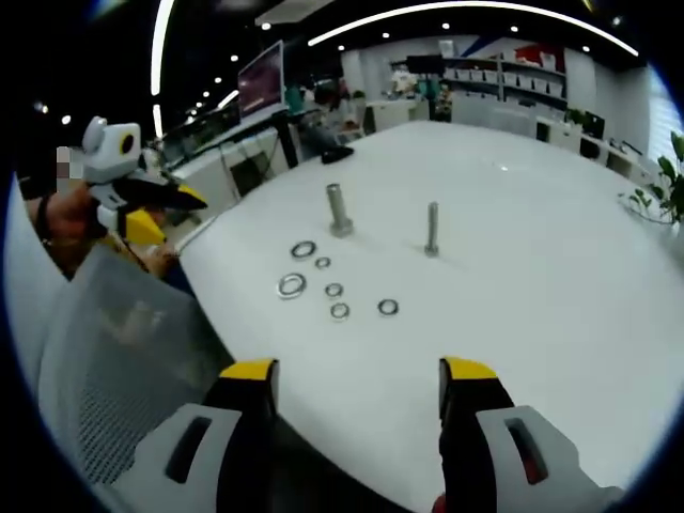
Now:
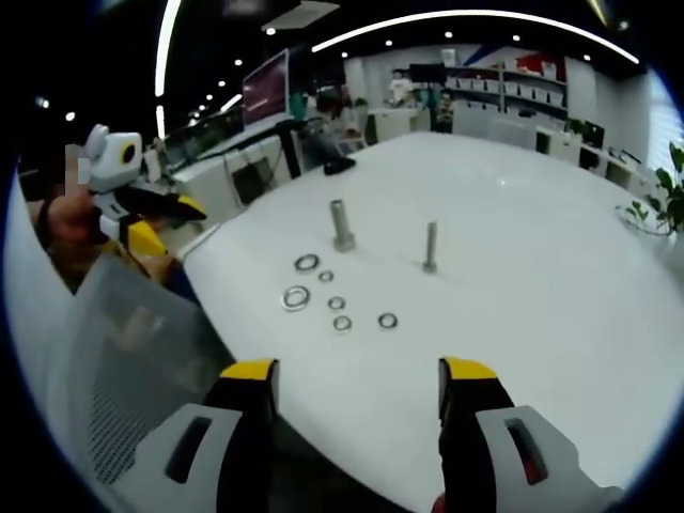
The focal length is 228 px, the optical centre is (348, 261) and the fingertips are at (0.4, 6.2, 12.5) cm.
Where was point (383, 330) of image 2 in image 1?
[383, 317]
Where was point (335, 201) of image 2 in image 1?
[331, 185]
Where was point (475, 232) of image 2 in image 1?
[476, 216]
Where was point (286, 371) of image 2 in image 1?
[286, 369]
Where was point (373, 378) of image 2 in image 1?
[372, 369]
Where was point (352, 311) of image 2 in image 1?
[350, 298]
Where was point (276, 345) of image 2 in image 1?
[272, 335]
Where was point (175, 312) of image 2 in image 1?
[172, 305]
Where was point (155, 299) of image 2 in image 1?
[152, 292]
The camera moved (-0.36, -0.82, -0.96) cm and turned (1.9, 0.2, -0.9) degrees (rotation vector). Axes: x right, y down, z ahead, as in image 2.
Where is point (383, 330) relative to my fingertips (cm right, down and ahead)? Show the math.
Match in image 1: (383, 317)
Lens distortion: small
Corrected for the turn = (383, 317) rotated by (-1.9, -0.2, 0.9) degrees = (382, 326)
Shift in y = 326 − 330 = -4 px, too small to triangulate
Depth ≈ 20.4 cm
Right of the camera ≈ 3.2 cm
Down from the camera ≈ 6.4 cm
Offset = (right, down, depth) − fingertips = (3.2, 6.4, 20.4) − (0.4, 6.2, 12.5) = (2.8, 0.2, 7.9) cm
Would the fingertips close on that exact spot? no
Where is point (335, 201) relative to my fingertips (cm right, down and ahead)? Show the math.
Match in image 1: (331, 185)
Lens distortion: small
Corrected for the turn = (331, 185) rotated by (-1.9, -0.2, 0.9) degrees = (332, 193)
Shift in y = 193 − 201 = -8 px, too small to triangulate
Depth ≈ 28.0 cm
Right of the camera ≈ -1.8 cm
Down from the camera ≈ -7.6 cm
Offset = (right, down, depth) − fingertips = (-1.8, -7.6, 28.0) − (0.4, 6.2, 12.5) = (-2.2, -13.8, 15.5) cm
Would the fingertips close on that exact spot? no
